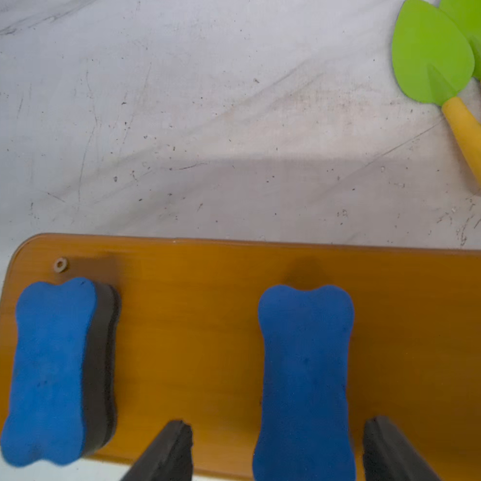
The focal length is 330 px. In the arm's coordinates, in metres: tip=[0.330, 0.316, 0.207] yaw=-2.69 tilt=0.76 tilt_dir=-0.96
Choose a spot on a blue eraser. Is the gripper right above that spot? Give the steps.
Blue eraser: at (304, 457)
Spot straight below the gripper: (286, 420)
Error right in the picture ≈ 0.007 m
Error up in the picture ≈ -0.011 m
Picture right, in the arm's axes = (cos(yaw), sin(yaw)) = (cos(-2.69), sin(-2.69)) = (-0.900, -0.436)
Picture up, in the arm's axes = (-sin(yaw), cos(yaw)) = (0.436, -0.900)
Move = error right · picture right + error up · picture up = 0.007 · (-0.900, -0.436) + (-0.011) · (0.436, -0.900) = (-0.011, 0.007) m
New position = tip + move = (0.330, 0.316) + (-0.011, 0.007) = (0.319, 0.323) m
Distance to move = √((-0.011)² + 0.007²) = 0.013 m
Lined up (within 0.02 m)? 0.013 < 0.02, so yes
